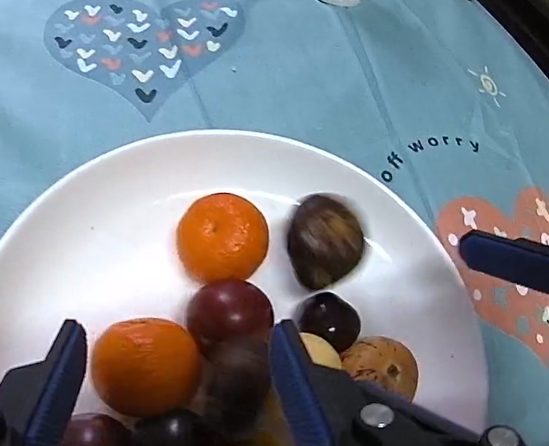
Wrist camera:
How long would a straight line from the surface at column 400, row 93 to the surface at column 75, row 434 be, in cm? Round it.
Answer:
Approximately 34 cm
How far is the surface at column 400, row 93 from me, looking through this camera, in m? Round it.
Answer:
Approximately 0.36 m
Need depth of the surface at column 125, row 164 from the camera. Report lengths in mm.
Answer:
Approximately 216 mm
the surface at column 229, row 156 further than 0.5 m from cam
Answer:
No
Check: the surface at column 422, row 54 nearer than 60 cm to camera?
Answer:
Yes
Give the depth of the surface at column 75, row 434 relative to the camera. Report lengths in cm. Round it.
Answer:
Approximately 14 cm
